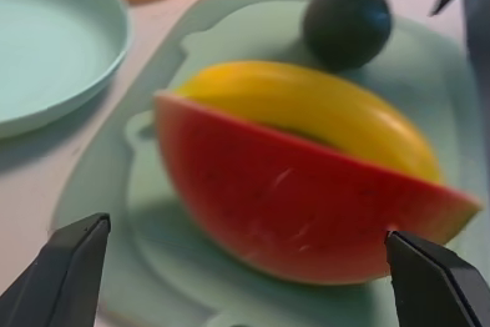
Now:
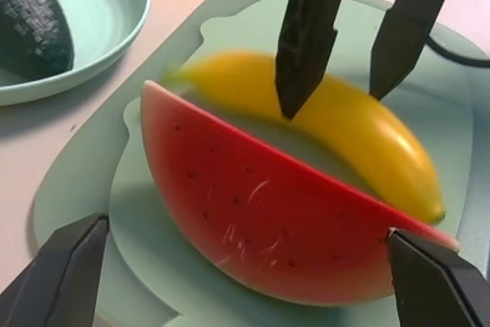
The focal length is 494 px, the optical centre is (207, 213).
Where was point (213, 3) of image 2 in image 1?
[189, 19]
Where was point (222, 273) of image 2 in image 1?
[250, 269]
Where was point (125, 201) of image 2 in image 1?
[144, 212]
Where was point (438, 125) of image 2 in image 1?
[421, 106]
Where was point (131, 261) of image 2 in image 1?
[160, 269]
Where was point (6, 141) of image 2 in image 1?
[14, 172]
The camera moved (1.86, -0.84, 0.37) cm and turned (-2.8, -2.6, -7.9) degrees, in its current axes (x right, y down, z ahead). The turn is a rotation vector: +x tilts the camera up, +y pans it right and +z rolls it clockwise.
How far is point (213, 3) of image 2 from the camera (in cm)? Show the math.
Match in image 1: (189, 19)
Lens distortion: small
Corrected for the turn = (189, 19) rotated by (2.8, 2.6, 7.9) degrees = (240, -9)
Shift in x = 240 - 213 = 27 px
Pixels from centre = 240 - 207 = 33 px
Depth = (focal length · move right - pixels from centre · move ahead) / shift = (494 · 1.86 - 33 · 0.37) / 27 = (918.84 - 12.21) / 27 = 906.63 / 27 = 33.6 cm
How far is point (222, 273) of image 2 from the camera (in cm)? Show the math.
Match in image 1: (250, 269)
Lens distortion: small
Corrected for the turn = (250, 269) rotated by (2.8, 2.6, 7.9) degrees = (266, 252)
Shift in x = 266 - 222 = 44 px
Pixels from centre = 266 - 207 = 59 px
Depth = (focal length · move right - pixels from centre · move ahead) / shift = (494 · 1.86 - 59 · 0.37) / 44 = (918.84 - 21.83) / 44 = 897.01 / 44 = 20.4 cm
